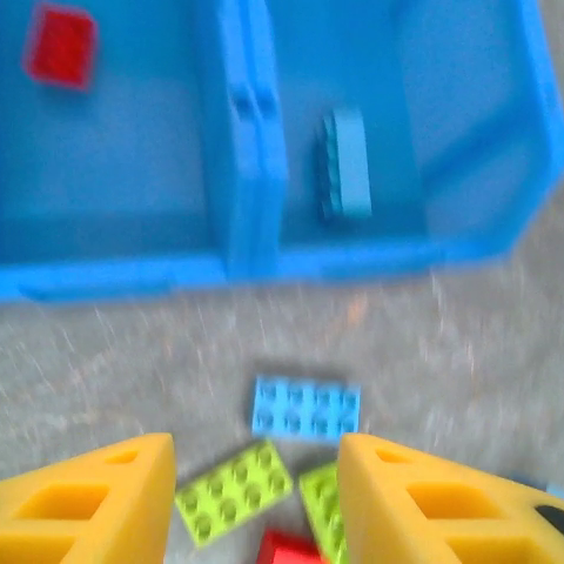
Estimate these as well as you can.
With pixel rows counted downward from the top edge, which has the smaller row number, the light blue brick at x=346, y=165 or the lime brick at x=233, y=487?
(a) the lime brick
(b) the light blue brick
b

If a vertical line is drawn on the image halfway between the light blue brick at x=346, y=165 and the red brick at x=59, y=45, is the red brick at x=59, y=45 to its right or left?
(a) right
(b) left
b

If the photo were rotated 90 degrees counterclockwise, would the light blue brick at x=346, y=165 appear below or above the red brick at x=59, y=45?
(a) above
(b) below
a

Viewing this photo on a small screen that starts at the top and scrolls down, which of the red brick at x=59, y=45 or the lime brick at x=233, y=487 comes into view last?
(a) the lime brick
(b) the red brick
a

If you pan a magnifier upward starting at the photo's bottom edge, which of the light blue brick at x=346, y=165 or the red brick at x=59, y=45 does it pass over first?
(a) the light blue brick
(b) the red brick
a

